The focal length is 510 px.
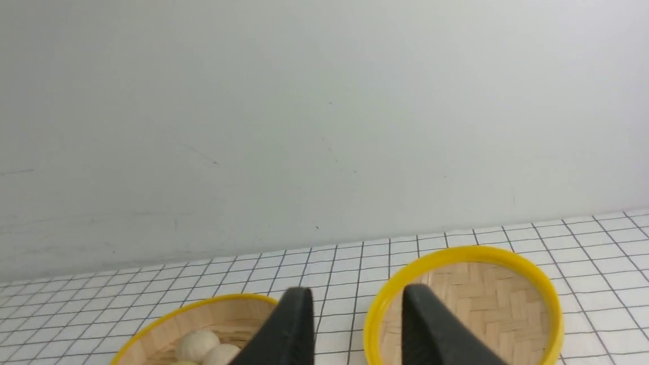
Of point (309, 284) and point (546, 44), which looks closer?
point (546, 44)

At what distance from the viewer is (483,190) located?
0.847 metres

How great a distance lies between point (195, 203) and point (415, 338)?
0.880m

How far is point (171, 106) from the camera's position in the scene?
0.867 metres

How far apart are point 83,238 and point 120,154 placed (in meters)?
0.214

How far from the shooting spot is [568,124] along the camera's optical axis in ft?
2.559

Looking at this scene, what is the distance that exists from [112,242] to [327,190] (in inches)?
17.65

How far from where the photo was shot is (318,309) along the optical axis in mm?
745

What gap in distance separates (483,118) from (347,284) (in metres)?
0.335

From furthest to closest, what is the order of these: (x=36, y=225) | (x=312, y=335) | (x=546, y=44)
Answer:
(x=36, y=225) → (x=546, y=44) → (x=312, y=335)

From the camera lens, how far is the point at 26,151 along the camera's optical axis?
0.954 metres

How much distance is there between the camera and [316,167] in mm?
873

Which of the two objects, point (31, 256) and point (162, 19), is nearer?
point (162, 19)

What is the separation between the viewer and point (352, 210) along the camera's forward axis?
89.6 cm

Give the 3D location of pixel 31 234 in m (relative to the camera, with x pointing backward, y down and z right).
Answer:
(-1.034, 0.104, -0.585)

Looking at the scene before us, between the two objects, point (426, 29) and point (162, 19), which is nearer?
point (426, 29)

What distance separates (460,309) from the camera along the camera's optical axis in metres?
0.608

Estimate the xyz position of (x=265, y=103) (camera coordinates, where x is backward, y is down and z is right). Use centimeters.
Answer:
(-83.8, -12.9, -9.7)

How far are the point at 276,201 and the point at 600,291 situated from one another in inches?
20.61

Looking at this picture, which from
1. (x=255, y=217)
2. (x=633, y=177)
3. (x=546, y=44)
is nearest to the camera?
(x=546, y=44)

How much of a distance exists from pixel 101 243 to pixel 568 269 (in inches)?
33.01

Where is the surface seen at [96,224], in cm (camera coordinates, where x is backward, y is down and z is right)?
(-99.8, 8.2, -44.0)

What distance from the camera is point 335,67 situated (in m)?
0.794
